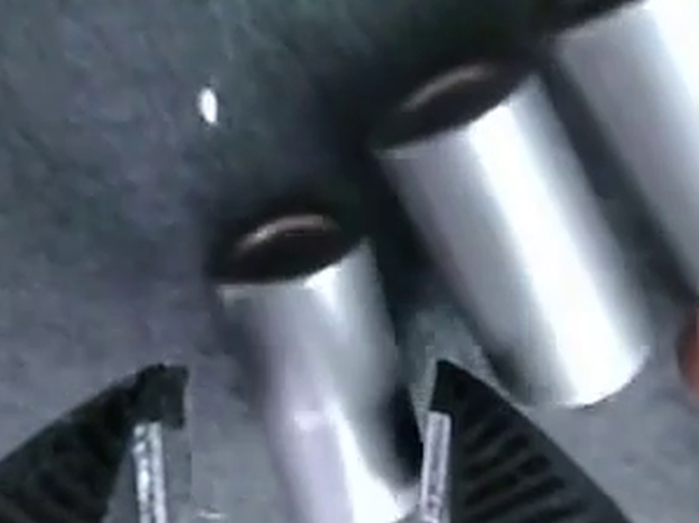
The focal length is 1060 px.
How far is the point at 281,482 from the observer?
0.450ft

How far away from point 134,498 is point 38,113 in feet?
0.15

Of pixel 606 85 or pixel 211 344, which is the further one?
pixel 211 344

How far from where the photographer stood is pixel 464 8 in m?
0.12

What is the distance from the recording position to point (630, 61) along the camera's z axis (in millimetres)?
106

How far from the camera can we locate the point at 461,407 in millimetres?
125

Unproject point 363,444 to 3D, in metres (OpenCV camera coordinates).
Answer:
(0.002, 0.022, 0.130)

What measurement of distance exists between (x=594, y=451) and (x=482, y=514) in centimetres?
5.2

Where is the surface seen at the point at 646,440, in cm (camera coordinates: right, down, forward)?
(4.0, 2.4, 15.2)

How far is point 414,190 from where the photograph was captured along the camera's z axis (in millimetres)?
112

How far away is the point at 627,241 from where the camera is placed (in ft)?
0.44

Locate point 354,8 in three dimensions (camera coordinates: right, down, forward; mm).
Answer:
(1, -28, 118)

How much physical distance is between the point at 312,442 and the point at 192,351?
2.1 centimetres

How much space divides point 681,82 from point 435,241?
0.094ft

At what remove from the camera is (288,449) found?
13.1 centimetres

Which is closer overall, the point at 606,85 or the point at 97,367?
the point at 606,85

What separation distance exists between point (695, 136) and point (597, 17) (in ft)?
0.05

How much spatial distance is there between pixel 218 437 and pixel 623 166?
6.5cm

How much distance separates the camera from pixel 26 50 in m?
0.12

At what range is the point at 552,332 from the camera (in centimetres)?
11.7
